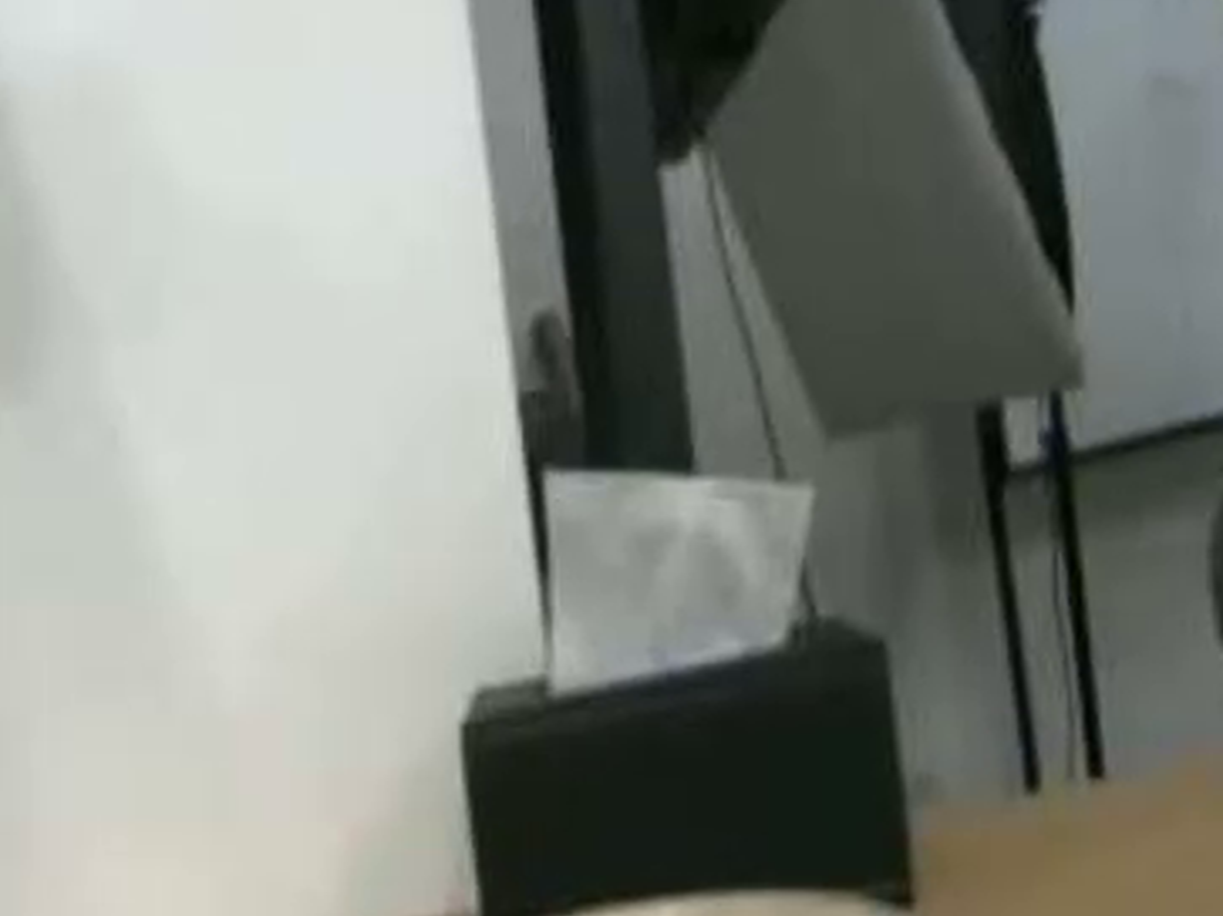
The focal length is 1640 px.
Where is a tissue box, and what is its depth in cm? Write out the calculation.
Position in the image: (749, 772)
Endpoints: (465, 792), (899, 760)
Apparent size = √((899 − 465)² + (792 − 760)²) = 435 px
True size ≈ 19.7 cm
Depth = focal length × true size / apparent size = 1640 × 19.7 / 435 = 74.3 cm
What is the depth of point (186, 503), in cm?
93.3
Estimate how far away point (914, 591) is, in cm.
291.7
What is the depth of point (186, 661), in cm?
93.3
